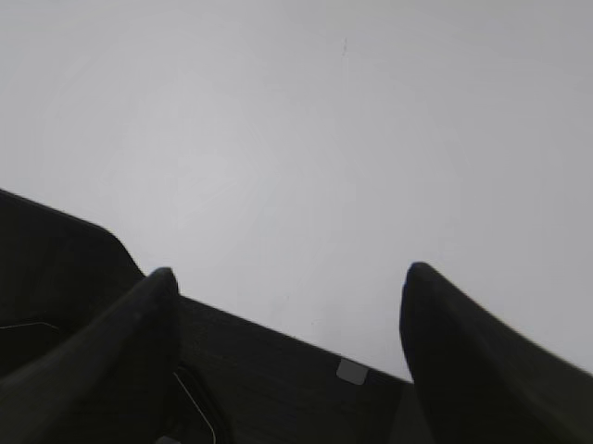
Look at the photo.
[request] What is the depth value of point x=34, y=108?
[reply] roughly 33.7 cm
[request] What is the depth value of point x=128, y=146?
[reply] roughly 33.3 cm
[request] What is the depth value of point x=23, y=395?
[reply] roughly 6.6 cm
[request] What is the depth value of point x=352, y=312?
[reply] roughly 30.5 cm
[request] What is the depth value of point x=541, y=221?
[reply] roughly 33.5 cm
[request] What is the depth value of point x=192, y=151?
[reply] roughly 33.5 cm
